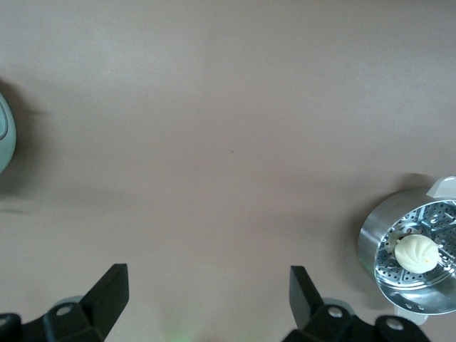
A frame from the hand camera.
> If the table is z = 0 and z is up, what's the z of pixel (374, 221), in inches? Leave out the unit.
1.2
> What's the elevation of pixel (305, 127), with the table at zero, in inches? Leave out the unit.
0.0
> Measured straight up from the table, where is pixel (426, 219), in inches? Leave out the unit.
0.8
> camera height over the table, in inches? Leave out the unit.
21.3
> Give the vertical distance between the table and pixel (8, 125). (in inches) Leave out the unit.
1.6
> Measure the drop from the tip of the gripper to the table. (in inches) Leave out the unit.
15.7
